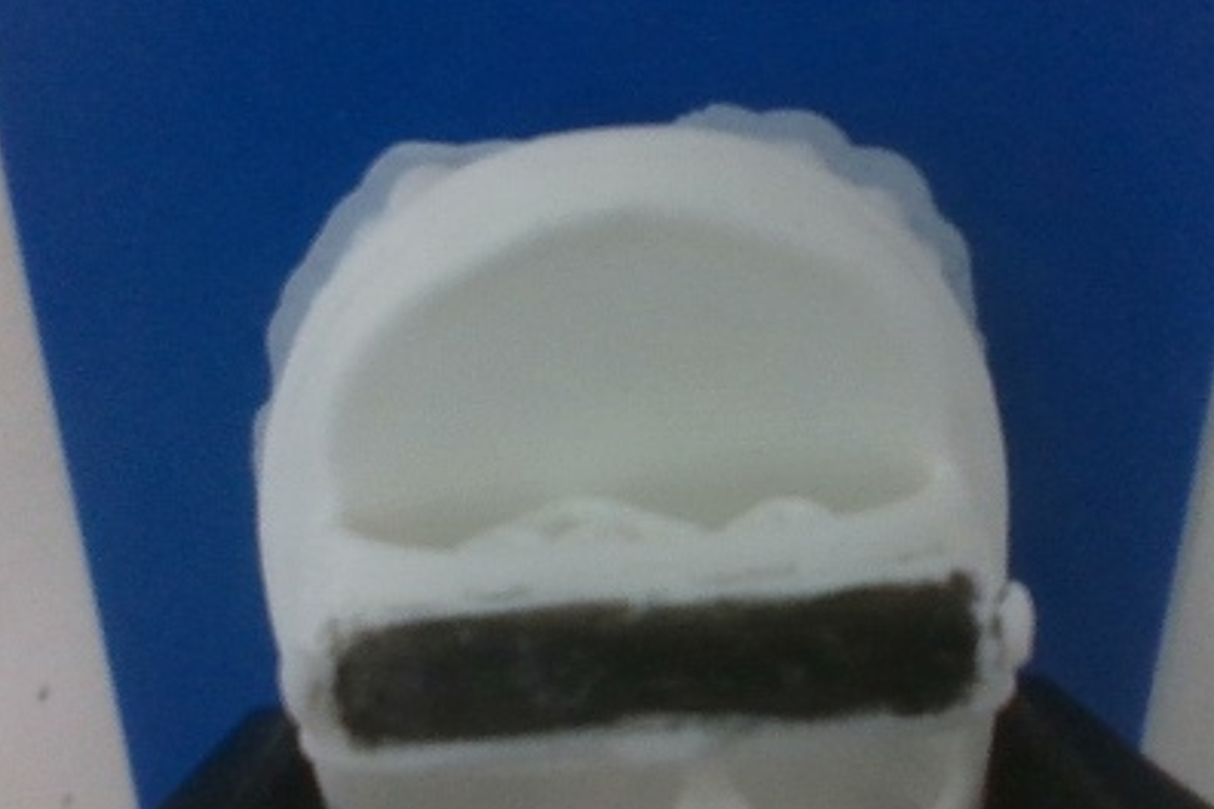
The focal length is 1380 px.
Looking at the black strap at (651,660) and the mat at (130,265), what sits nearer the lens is the black strap.
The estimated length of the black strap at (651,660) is 4.3 centimetres.
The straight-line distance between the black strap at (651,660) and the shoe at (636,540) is 0.8 centimetres.
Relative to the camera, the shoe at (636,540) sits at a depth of 9.4 centimetres.
